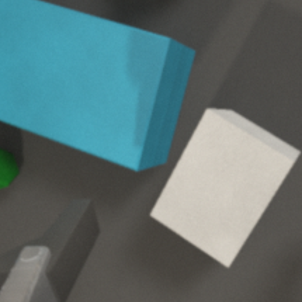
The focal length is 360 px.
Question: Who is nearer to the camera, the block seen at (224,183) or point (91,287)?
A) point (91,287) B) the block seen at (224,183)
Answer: B

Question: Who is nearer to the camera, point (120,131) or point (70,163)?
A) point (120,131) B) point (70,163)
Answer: A

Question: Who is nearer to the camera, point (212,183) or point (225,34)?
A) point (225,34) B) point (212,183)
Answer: B

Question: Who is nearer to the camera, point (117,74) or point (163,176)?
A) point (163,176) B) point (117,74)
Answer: B

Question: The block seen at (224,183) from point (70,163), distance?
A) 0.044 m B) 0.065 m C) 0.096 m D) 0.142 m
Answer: C

